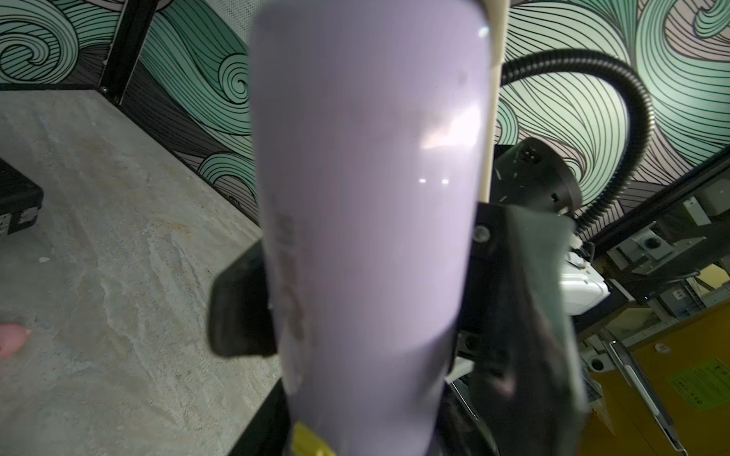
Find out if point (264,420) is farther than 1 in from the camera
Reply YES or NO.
YES
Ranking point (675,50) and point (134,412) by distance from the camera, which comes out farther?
point (675,50)
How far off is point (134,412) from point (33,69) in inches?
22.3
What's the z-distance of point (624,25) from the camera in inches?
19.7
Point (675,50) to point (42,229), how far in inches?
40.5
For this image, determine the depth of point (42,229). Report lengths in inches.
13.5
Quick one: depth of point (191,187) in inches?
22.3
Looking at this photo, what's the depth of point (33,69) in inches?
18.2
